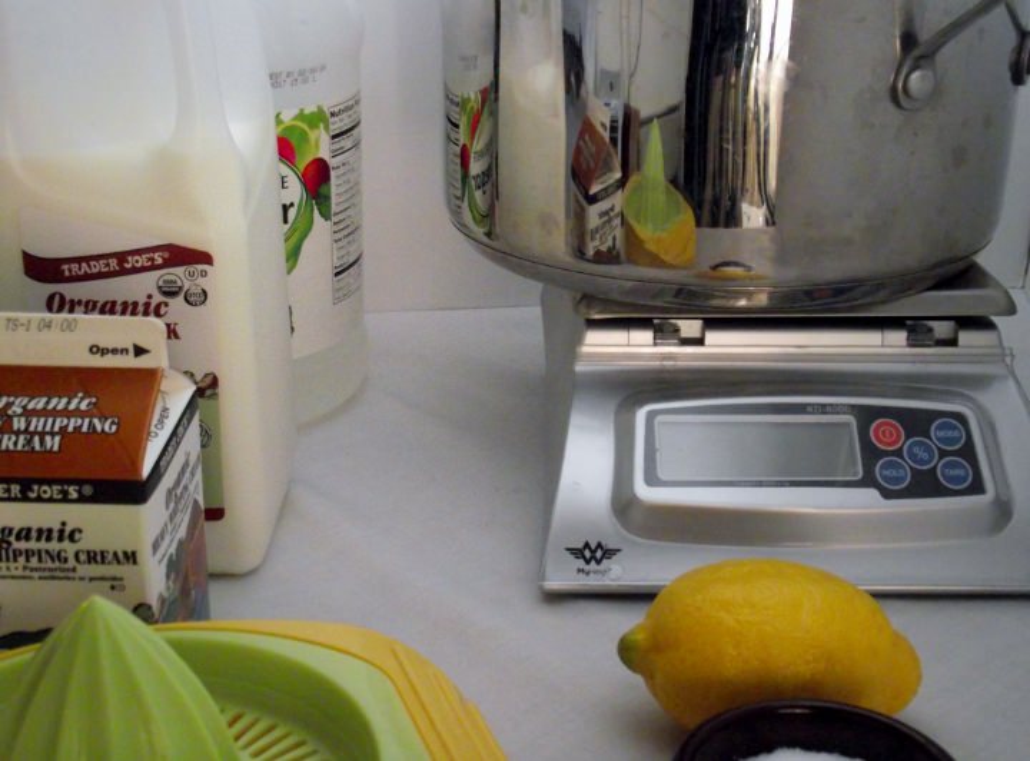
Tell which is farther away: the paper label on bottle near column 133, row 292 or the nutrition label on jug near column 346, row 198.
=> the nutrition label on jug
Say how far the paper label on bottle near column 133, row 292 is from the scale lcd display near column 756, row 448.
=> 228mm
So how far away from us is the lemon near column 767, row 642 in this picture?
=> 622mm
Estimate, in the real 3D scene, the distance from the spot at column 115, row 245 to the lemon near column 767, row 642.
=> 253mm
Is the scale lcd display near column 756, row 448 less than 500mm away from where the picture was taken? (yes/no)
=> no
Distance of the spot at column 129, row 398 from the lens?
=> 630mm
